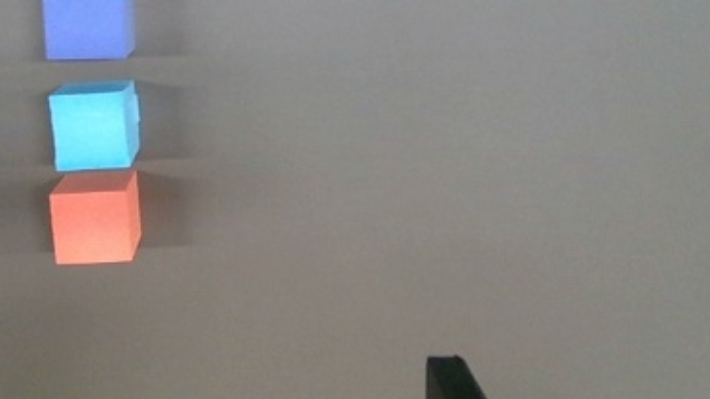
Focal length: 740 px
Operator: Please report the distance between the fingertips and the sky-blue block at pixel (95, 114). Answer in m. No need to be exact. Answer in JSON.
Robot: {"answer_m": 0.44}
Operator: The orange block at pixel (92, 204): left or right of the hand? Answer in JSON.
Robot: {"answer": "left"}
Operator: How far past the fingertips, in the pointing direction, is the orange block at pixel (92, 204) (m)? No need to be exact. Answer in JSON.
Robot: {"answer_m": 0.42}
